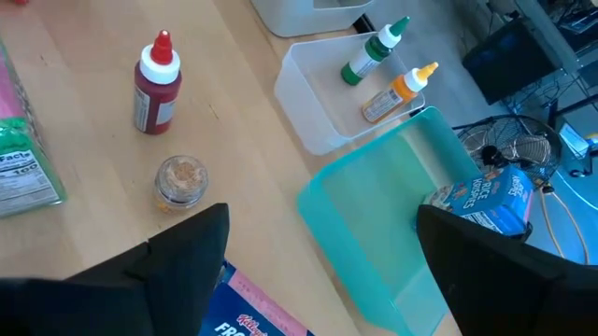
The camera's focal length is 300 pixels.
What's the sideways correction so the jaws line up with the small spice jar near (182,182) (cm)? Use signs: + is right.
-10.0
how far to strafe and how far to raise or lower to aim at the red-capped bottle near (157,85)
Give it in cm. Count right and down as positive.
-11.9, -3.2
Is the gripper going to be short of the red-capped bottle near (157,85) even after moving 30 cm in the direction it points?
Nope
